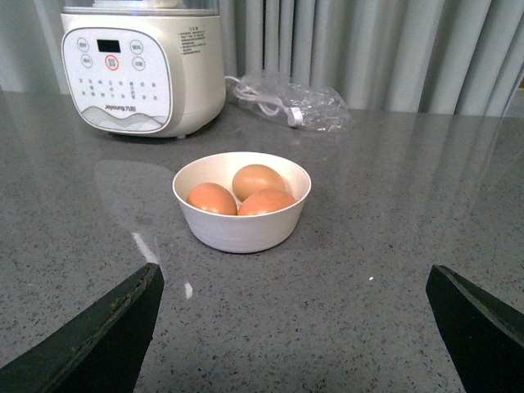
The approach depth from the fingertips to the white bowl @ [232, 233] is about 5 in.
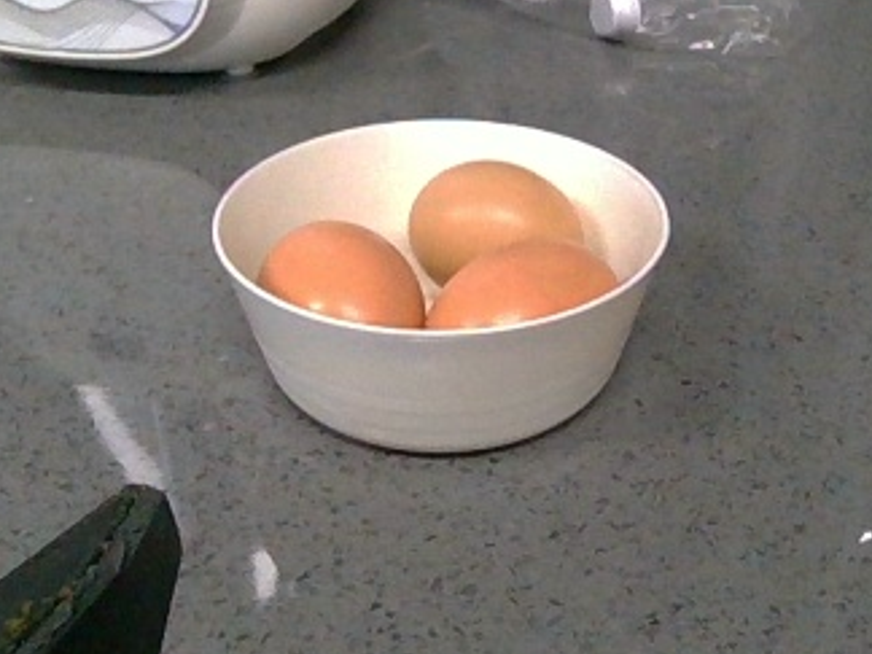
The approach depth from the fingertips to the egg @ [332, 267] is about 6 in.
